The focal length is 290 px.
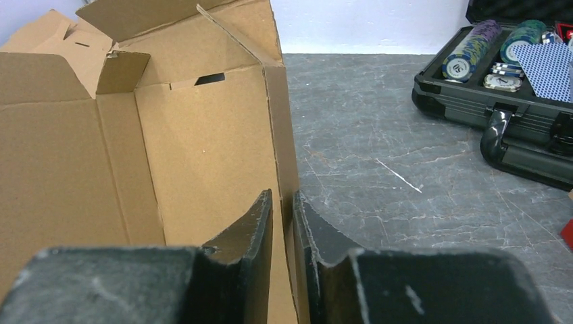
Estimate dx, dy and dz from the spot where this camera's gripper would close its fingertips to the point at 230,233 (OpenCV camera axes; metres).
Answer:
(-0.015, 0.005, -0.060)

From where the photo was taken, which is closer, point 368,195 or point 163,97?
point 163,97

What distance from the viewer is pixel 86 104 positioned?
0.627 ft

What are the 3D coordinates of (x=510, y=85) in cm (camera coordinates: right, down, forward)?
(27.2, -9.4, 34.9)

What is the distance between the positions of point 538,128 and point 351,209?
21.4 centimetres

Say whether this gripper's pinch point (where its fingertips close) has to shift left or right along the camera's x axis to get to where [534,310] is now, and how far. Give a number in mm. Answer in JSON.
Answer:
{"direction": "right", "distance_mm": 27}

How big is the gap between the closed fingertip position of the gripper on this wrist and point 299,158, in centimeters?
23.6

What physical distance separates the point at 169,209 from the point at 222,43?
131 millimetres

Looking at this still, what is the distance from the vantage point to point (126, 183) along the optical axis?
213 mm

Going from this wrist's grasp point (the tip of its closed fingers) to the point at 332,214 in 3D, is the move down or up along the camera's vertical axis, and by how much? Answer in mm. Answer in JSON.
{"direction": "down", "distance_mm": 38}

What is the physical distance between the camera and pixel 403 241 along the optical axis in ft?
0.908

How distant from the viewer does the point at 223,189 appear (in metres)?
0.198

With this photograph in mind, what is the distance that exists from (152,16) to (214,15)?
5.4cm

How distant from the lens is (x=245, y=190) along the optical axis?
189 mm

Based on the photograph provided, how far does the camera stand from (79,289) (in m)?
0.031

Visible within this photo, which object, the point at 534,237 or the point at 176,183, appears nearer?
the point at 176,183

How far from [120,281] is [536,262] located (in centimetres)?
32.1

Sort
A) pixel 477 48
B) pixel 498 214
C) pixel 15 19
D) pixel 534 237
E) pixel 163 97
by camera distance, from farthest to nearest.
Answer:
pixel 15 19 → pixel 477 48 → pixel 498 214 → pixel 534 237 → pixel 163 97

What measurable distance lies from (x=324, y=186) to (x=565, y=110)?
25.0 centimetres

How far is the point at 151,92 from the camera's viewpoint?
0.213 metres

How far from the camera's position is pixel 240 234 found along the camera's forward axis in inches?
3.46

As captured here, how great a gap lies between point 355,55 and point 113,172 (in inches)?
19.52

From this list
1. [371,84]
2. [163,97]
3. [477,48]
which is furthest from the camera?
[371,84]

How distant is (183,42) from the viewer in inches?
7.49

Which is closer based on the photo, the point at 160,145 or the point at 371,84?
the point at 160,145

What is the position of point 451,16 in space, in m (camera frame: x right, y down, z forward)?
(0.287, -0.252, 0.498)

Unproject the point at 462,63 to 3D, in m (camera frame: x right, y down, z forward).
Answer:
(0.229, -0.128, 0.373)
